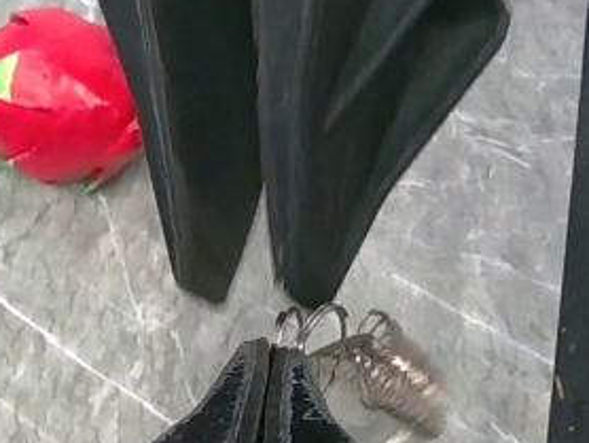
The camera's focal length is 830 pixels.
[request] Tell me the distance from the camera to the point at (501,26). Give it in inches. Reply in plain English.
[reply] 7.0 in, roughly.
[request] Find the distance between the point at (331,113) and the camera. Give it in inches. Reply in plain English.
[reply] The camera is 6.1 in from the point at (331,113).
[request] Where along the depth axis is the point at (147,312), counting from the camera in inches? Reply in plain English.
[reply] That's 17.4 in.
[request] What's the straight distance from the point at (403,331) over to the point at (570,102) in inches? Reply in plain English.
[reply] Approximately 7.0 in.
